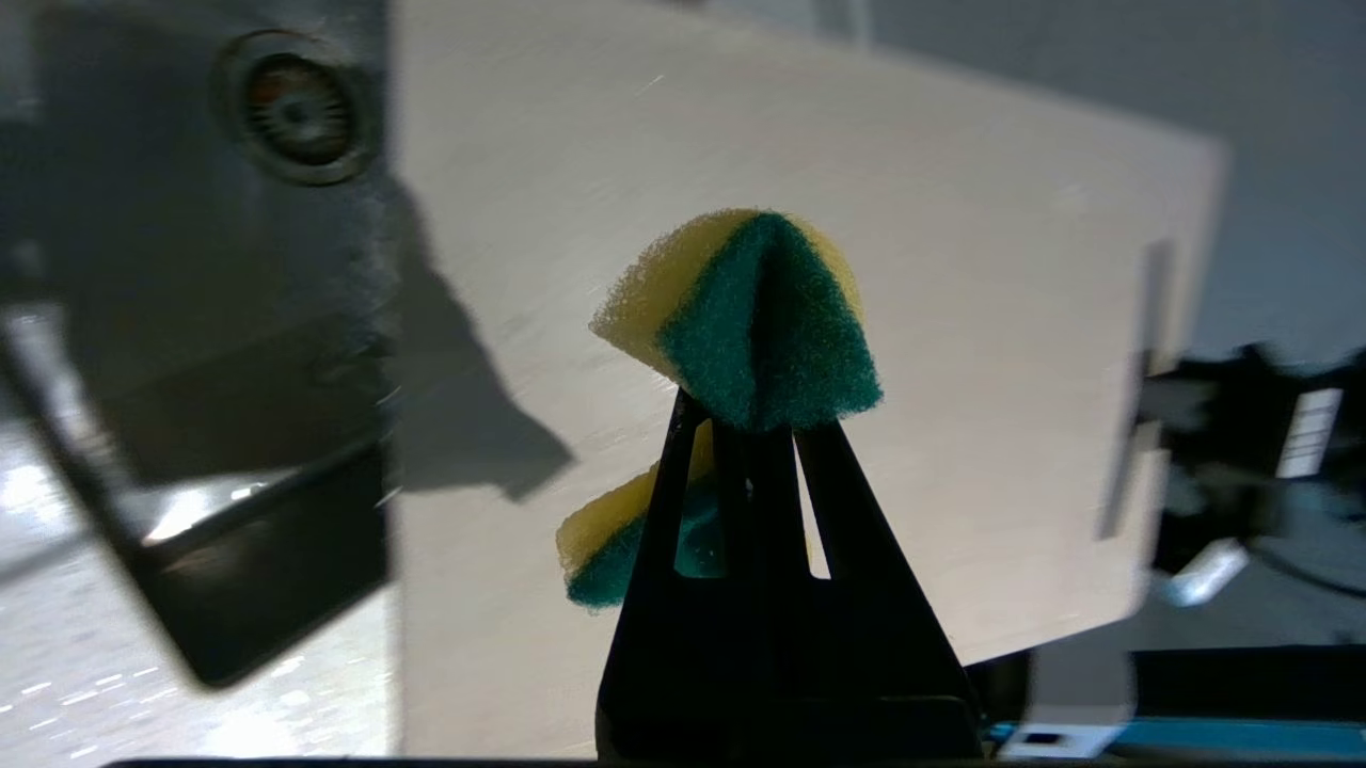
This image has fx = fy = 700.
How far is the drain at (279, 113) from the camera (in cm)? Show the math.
Actual size: about 10.5 cm
Opposite edges: (232, 131), (358, 84)
Size in pixels = sqrt((358 - 232)^2 + (131 - 84)^2) = 134 px
Depth = focal length * actual size / size in pixels = 700 * 10.5 / 134 = 54.9 cm
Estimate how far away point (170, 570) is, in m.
0.472
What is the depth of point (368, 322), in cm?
58.2
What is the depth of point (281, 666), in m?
0.350
